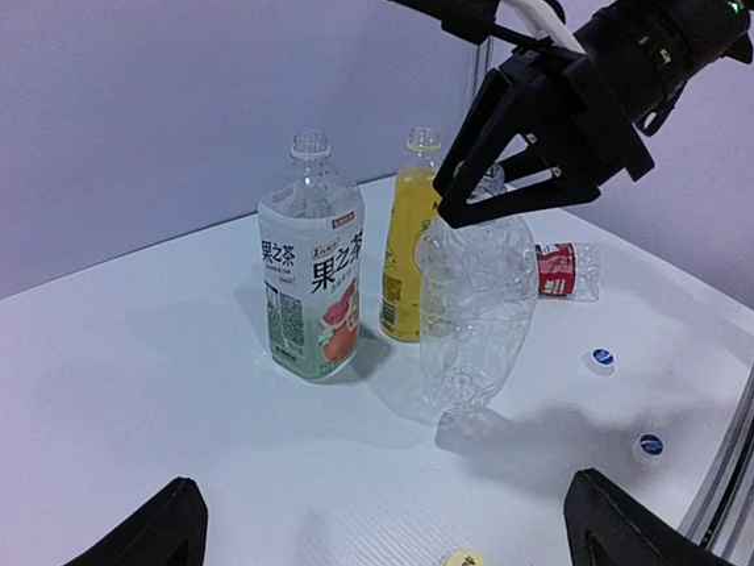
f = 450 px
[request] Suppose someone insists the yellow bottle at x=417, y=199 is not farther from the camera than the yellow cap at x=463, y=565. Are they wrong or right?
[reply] wrong
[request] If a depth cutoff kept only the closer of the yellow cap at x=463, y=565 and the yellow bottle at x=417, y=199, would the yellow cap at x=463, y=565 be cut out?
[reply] no
